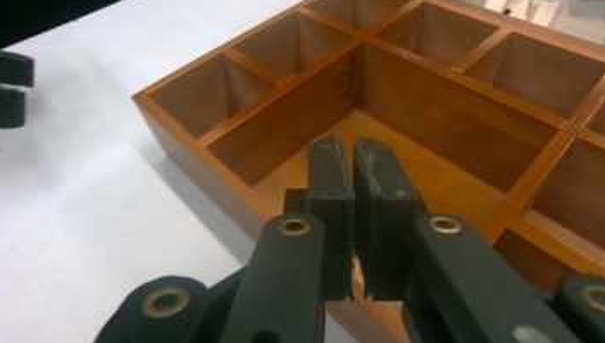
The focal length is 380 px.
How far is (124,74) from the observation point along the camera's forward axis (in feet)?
1.070

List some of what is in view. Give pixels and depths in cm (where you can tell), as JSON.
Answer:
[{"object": "wooden box", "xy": [436, 128], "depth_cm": 22.3}, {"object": "glass lid", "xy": [576, 6]}]

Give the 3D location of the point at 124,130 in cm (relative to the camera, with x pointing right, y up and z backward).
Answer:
(-13.0, 3.0, -28.0)

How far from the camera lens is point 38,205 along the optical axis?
0.789 feet

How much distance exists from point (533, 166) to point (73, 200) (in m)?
0.258

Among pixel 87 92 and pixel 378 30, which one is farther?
pixel 87 92

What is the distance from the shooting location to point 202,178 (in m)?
0.205

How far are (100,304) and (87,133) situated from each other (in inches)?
5.54

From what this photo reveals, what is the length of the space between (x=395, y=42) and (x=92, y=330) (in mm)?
244

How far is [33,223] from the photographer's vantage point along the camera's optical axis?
0.760 feet

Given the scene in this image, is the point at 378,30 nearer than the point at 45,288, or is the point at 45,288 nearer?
the point at 45,288

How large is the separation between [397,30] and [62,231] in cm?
24.3

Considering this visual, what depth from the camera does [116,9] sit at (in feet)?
1.337

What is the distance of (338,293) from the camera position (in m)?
0.085

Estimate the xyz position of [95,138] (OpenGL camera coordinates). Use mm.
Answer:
(-149, 24, -276)

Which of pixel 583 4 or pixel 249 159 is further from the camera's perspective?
pixel 583 4

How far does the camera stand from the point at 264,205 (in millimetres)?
161

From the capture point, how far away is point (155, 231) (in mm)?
219
